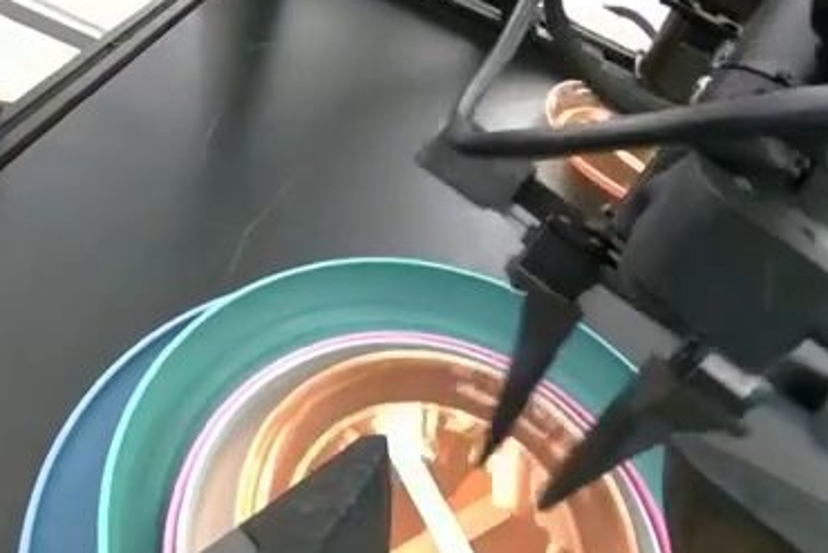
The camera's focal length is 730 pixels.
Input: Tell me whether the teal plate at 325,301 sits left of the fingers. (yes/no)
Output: yes
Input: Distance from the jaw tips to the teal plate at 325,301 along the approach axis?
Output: 21.0 cm
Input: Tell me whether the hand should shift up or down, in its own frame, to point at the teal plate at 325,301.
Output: down
